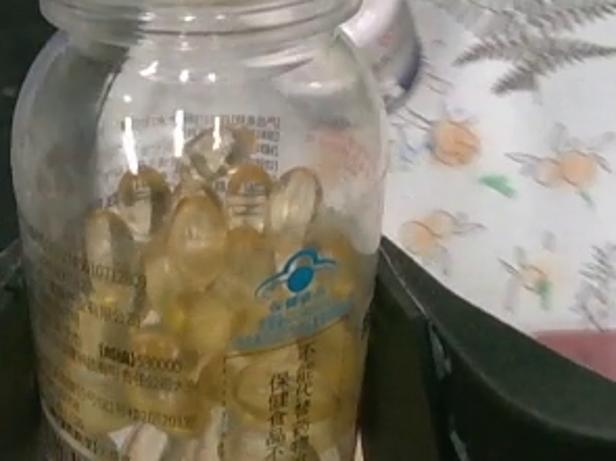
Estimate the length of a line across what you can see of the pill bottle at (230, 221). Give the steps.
Physical span ≈ 4.7 cm
Endpoints: (19, 221), (381, 221)
Span in pixels = 381 − 19 = 362 px
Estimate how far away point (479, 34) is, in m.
0.323
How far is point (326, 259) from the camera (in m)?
0.099
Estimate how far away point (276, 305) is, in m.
0.096
